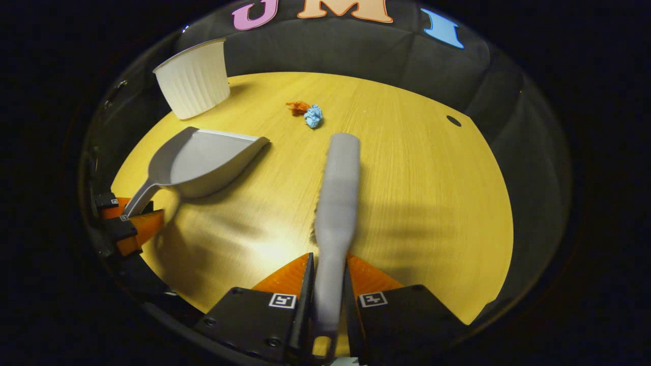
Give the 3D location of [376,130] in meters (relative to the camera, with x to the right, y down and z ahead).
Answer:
(0.093, -0.117, 0.275)

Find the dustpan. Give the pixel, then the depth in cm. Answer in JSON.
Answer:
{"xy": [198, 160], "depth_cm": 22.5}

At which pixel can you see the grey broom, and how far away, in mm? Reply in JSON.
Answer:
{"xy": [338, 188], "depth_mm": 136}

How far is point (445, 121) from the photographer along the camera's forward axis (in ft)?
1.098

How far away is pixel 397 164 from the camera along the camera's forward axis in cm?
23.4

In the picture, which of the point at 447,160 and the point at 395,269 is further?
the point at 447,160

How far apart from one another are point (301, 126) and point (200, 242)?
0.866 ft

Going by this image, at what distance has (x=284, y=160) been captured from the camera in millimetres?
228

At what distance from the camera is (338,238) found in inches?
4.54

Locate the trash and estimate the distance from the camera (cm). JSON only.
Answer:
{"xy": [309, 115], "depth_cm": 26.2}

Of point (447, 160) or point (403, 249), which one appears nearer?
point (403, 249)

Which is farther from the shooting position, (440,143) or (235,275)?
(440,143)

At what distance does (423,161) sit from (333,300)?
0.266 m

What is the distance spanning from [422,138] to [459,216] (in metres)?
0.187

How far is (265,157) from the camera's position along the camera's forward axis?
23.0cm

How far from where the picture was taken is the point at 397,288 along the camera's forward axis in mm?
70

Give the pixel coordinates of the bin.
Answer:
(193, 76)

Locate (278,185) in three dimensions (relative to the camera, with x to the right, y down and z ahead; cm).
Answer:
(-6.2, -0.2, 20.5)

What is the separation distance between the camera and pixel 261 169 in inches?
8.59

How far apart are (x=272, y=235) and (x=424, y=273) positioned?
0.193m

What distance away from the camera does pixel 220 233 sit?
0.544 ft
